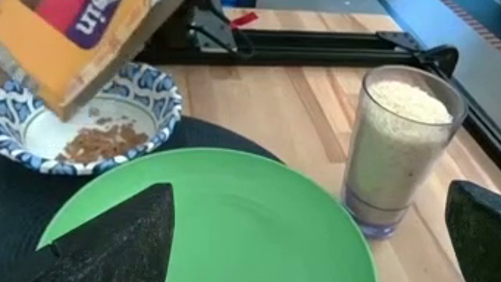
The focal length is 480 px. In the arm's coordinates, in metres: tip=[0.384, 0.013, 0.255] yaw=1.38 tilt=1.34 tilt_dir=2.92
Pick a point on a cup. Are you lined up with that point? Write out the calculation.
Cup: at (404, 128)
Going straight down, the gripper lands: below the picture
Error right in the picture ≈ 0.098 m
Error up in the picture ≈ 0.221 m
Picture right, in the arm's axes = (cos(yaw), sin(yaw)) = (cos(1.38), sin(1.38)) = (0.190, 0.982)
Picture up, in the arm's axes = (-sin(yaw), cos(yaw)) = (-0.982, 0.190)
Move = error right × picture right + error up × picture up = 0.098 × (0.190, 0.982) + 0.221 × (-0.982, 0.190) = (-0.198, 0.138) m
New position = tip + move = (0.384, 0.013) + (-0.198, 0.138) = (0.186, 0.151) m
Length of the move = √((-0.198)² + 0.138²) = 0.241 m
Lined up (within 0.02 m)? 0.241 ≥ 0.02, so no
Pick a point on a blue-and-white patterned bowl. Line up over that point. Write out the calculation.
Blue-and-white patterned bowl: at (30, 135)
Going straight down, the gripper lands: below the picture
Error right in the picture ≈ -0.234 m
Error up in the picture ≈ 0.303 m
Picture right, in the arm's axes = (cos(yaw), sin(yaw)) = (cos(1.38), sin(1.38)) = (0.190, 0.982)
Picture up, in the arm's axes = (-sin(yaw), cos(yaw)) = (-0.982, 0.190)
Move = error right × picture right + error up × picture up = -0.234 × (0.190, 0.982) + 0.303 × (-0.982, 0.190) = (-0.342, -0.172) m
New position = tip + move = (0.384, 0.013) + (-0.342, -0.172) = (0.042, -0.159) m
Length of the move = √((-0.342)² + (-0.172)²) = 0.383 m
Lined up before moving (within 0.02 m)? 0.383 ≥ 0.02, so no
